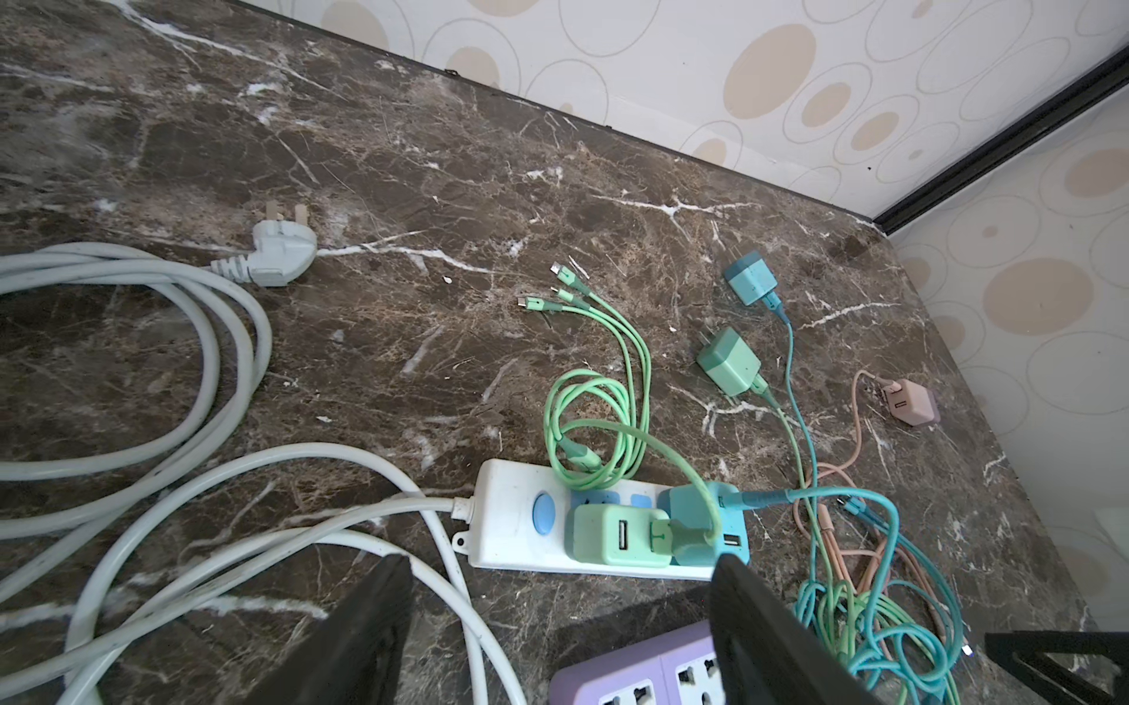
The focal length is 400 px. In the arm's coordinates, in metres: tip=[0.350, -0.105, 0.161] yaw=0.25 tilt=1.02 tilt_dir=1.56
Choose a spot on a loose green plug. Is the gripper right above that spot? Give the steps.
Loose green plug: at (730, 360)
Going straight down, the gripper lands at: (450, 584)
Gap right in the image ~ 0.218 m
Gap up in the image ~ 0.160 m
Image right, in the arm's axes = (cos(yaw), sin(yaw)) = (cos(0.25), sin(0.25)) = (0.969, 0.247)
Image up, in the arm's axes = (-sin(yaw), cos(yaw)) = (-0.247, 0.969)
Move = gap right * image right + gap up * image up = 0.218 * (0.969, 0.247) + 0.160 * (-0.247, 0.969) = (0.172, 0.209) m
New position = tip + move = (0.350, -0.105) + (0.172, 0.209) = (0.522, 0.104) m
Length of the move = sqrt(0.172**2 + 0.209**2) = 0.271 m
Lined up (within 0.02 m)? 0.271 >= 0.02, so no
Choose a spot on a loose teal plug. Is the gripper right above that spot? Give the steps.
Loose teal plug: at (751, 278)
Going straight down, the gripper lands at: (450, 584)
Gap right in the image ~ 0.275 m
Gap up in the image ~ 0.262 m
Image right, in the arm's axes = (cos(yaw), sin(yaw)) = (cos(0.25), sin(0.25)) = (0.969, 0.247)
Image up, in the arm's axes = (-sin(yaw), cos(yaw)) = (-0.247, 0.969)
Move = gap right * image right + gap up * image up = 0.275 * (0.969, 0.247) + 0.262 * (-0.247, 0.969) = (0.202, 0.322) m
New position = tip + move = (0.350, -0.105) + (0.202, 0.322) = (0.552, 0.217) m
Length of the move = sqrt(0.202**2 + 0.322**2) = 0.380 m
Lined up (within 0.02 m)? 0.380 >= 0.02, so no
